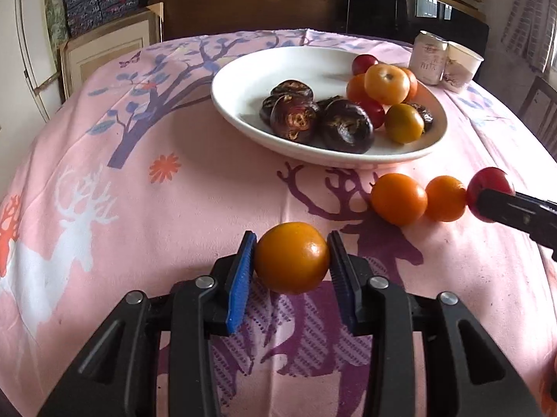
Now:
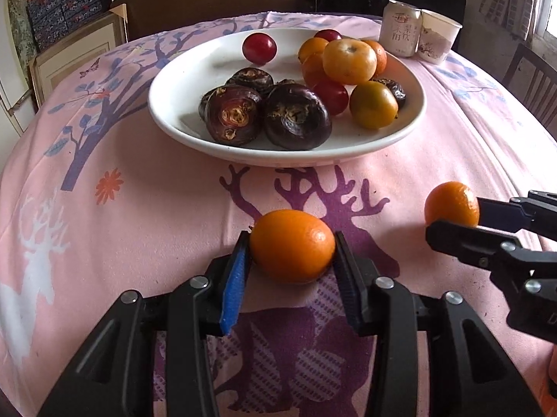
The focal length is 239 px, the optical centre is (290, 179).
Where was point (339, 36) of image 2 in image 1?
[376, 61]
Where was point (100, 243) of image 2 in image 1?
[155, 218]
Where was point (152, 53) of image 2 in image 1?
[197, 55]
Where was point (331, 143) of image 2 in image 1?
[372, 151]
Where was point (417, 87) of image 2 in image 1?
[441, 112]
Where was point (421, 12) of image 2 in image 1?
[448, 44]
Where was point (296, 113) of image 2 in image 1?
[349, 125]
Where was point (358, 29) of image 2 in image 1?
[389, 54]
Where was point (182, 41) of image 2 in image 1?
[226, 47]
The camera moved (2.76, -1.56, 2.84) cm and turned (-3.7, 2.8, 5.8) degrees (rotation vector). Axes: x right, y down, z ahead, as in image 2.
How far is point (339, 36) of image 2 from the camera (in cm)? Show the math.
Match in image 1: (376, 61)
Lens distortion: too large to triangulate
Depth ≈ 24.9 cm
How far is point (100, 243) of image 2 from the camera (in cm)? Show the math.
Match in image 1: (155, 218)
Lens distortion: too large to triangulate
Depth ≈ 12.1 cm
